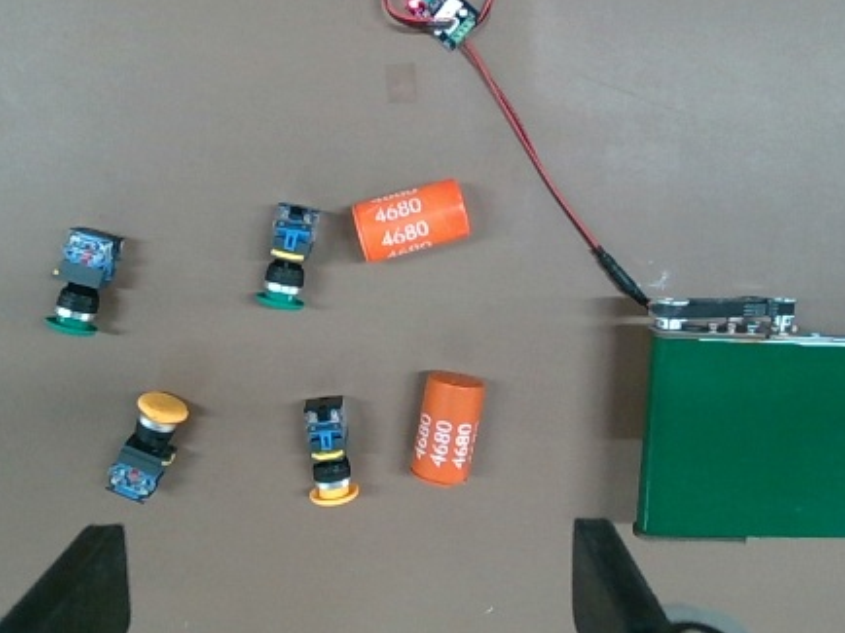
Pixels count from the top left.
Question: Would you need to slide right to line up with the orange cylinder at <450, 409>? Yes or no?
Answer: Yes

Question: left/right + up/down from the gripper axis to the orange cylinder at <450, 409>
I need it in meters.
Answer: 0.045 meters to the right and 0.092 meters down

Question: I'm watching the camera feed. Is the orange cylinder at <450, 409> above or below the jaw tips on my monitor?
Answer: Above

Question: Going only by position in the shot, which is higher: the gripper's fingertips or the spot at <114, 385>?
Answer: The spot at <114, 385>

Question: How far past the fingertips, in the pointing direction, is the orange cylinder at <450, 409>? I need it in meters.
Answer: About 0.398 meters

